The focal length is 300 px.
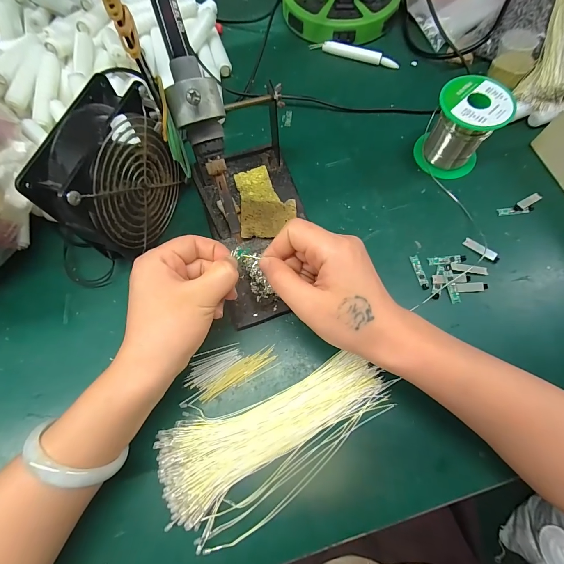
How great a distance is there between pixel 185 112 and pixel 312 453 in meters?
0.26

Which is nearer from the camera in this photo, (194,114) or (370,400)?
(194,114)

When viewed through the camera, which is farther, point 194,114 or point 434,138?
point 434,138

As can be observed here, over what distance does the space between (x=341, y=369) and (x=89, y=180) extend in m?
0.24

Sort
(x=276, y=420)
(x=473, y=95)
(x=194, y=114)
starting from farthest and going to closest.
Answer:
(x=473, y=95)
(x=276, y=420)
(x=194, y=114)

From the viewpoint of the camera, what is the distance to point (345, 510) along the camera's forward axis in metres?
0.23

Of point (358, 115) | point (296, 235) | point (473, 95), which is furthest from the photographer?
point (358, 115)

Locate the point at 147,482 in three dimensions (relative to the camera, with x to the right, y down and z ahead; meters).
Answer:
(-0.107, 0.159, 0.237)

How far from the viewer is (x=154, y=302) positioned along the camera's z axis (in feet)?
0.66

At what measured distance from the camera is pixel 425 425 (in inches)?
9.81

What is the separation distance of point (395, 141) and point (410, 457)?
0.33 m

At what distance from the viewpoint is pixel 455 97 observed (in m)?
0.28

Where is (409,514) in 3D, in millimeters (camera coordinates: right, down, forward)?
(97, 177, 229)

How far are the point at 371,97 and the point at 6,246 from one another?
42.3cm

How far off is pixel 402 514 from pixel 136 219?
0.33m

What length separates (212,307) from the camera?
0.21 metres

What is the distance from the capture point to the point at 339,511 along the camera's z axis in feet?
0.76

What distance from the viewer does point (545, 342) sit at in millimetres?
282

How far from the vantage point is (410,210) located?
320 millimetres

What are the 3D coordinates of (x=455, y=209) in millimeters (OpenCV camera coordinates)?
(184, -77, 318)

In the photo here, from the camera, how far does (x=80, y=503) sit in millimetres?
210

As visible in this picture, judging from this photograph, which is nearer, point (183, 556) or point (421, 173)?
point (183, 556)

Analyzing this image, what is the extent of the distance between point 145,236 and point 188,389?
0.15 metres
